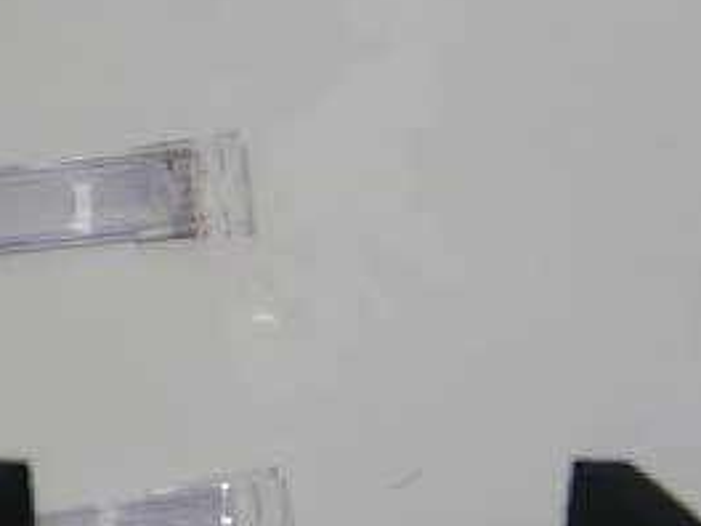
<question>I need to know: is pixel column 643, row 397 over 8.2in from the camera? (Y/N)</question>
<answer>Y</answer>
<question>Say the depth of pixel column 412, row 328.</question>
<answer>15.2in</answer>
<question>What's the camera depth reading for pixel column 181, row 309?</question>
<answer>15.3in</answer>
